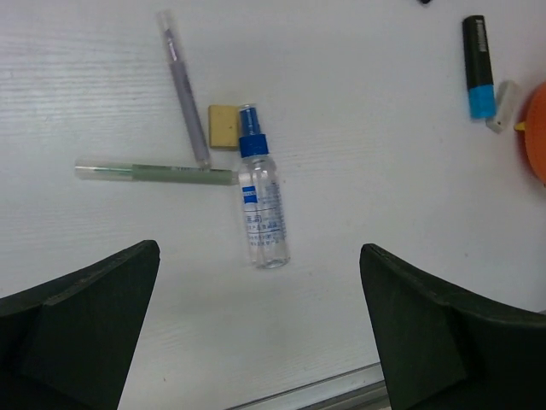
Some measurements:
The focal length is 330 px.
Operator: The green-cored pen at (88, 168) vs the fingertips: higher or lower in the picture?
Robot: higher
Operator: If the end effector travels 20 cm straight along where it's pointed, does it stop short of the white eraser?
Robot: yes
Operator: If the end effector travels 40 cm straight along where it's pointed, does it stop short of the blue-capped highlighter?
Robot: no
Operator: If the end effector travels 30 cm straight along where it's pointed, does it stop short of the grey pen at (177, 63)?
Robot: no
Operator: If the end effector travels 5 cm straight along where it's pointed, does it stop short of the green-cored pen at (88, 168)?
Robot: yes
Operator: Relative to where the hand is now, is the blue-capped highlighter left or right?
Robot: right
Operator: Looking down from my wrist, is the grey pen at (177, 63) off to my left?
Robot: yes
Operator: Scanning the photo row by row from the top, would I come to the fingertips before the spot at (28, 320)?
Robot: yes
